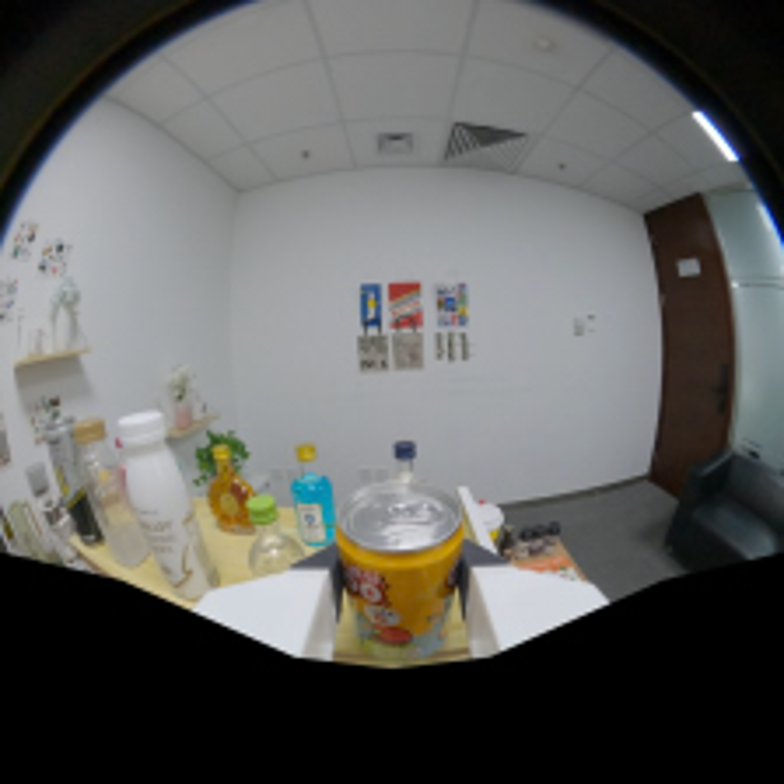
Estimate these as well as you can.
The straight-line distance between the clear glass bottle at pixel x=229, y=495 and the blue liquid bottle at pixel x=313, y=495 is 9.6 centimeters.
